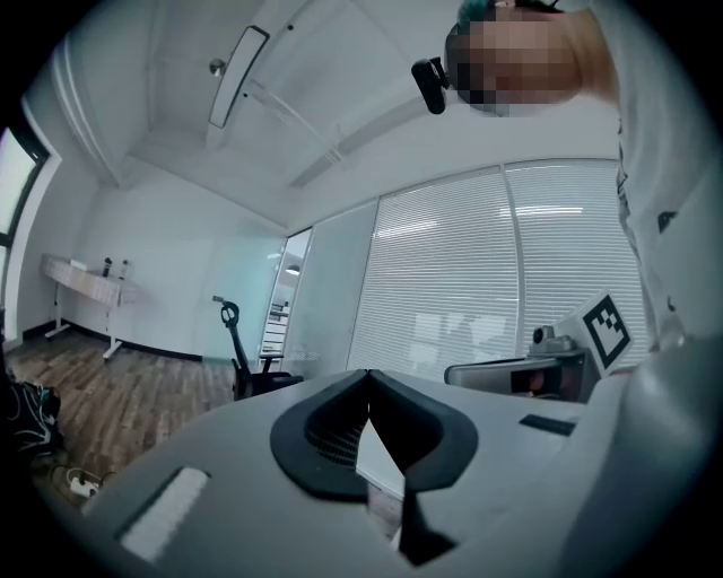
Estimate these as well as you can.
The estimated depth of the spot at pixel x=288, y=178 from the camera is 294 cm.
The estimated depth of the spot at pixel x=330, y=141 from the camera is 200 cm.
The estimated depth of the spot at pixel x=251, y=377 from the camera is 107 cm.
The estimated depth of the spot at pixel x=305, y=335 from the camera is 180 cm.
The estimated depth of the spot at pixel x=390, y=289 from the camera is 126 cm.
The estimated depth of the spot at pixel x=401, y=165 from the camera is 152 cm.
